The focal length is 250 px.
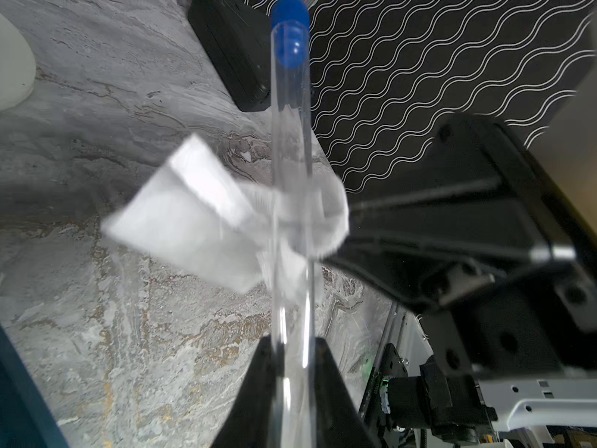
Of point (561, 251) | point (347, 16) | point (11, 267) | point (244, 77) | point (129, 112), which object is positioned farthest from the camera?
point (347, 16)

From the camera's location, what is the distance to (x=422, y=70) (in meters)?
0.53

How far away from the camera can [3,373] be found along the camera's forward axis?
111mm

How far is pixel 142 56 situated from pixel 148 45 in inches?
1.05

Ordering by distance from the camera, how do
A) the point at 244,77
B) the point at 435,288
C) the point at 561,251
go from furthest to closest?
the point at 244,77, the point at 435,288, the point at 561,251

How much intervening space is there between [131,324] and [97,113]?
19.4cm

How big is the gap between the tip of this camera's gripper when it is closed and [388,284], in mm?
48

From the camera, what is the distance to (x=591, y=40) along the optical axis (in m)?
0.41

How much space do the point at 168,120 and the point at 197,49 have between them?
0.17 m

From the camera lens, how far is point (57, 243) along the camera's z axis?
7.41 inches

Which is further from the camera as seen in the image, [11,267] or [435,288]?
[11,267]

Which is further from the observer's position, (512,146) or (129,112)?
(129,112)

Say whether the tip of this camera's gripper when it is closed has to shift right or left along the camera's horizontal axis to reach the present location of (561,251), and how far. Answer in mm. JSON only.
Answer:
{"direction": "right", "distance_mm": 82}

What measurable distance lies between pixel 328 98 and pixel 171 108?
44.2 centimetres

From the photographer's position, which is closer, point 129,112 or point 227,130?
point 129,112

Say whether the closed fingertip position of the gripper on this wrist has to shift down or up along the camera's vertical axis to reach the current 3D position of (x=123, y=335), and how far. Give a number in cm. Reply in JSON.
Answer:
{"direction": "down", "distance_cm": 3.6}

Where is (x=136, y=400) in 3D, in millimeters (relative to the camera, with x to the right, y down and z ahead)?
(-123, 124, 193)

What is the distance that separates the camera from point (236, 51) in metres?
0.39

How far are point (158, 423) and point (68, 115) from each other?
0.26 metres

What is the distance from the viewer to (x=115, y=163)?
240 mm

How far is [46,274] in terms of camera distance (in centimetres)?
17.8

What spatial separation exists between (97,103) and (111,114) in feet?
0.04

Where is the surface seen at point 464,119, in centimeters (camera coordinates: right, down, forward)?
(7.0, -4.1, 10.4)

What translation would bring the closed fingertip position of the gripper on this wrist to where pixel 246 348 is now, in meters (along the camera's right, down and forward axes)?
(-0.056, 0.080, 0.181)

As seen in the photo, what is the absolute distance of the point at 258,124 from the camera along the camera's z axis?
1.486 feet

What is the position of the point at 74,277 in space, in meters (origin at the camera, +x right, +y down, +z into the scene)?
(-0.169, 0.037, 0.189)

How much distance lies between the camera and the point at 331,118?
0.66 m
